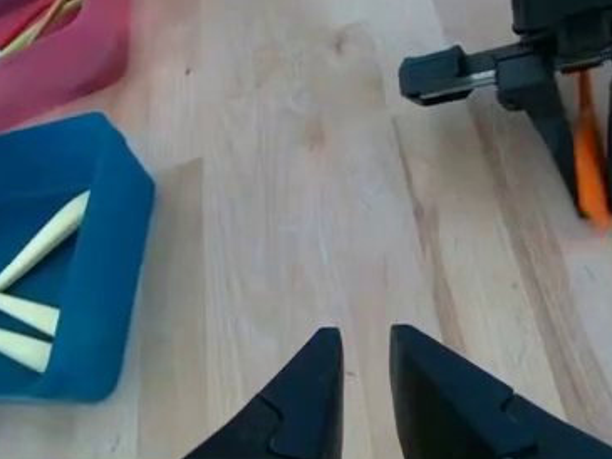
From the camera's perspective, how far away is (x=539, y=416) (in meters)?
0.067

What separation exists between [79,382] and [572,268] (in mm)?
279

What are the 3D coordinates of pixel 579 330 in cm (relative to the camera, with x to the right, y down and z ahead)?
(13.6, 5.0, 26.6)

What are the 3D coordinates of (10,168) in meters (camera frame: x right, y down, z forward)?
(-0.228, -0.047, 0.421)

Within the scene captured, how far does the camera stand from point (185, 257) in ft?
1.215

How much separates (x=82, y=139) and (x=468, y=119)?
262 millimetres

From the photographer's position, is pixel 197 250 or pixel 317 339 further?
pixel 197 250

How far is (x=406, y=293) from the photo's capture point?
305 millimetres

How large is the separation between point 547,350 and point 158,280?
9.63 inches

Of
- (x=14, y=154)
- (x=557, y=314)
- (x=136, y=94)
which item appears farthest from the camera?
(x=136, y=94)

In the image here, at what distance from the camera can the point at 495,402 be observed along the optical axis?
7.0 cm

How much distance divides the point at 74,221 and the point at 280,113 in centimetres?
17.1

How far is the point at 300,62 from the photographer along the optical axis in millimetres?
416

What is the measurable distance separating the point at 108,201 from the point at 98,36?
182mm

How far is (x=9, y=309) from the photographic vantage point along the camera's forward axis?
38.5 centimetres

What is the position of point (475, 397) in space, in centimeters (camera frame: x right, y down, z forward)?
(2.3, 2.3, 7.2)

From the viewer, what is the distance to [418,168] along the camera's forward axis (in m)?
0.340

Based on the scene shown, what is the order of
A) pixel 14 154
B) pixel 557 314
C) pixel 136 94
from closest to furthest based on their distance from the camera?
pixel 557 314, pixel 14 154, pixel 136 94

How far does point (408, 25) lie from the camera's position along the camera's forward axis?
39.6 centimetres

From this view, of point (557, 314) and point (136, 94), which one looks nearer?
point (557, 314)

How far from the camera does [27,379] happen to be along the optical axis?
1.202 feet

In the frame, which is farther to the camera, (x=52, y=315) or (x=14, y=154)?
(x=14, y=154)

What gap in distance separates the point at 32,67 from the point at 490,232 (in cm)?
38.9
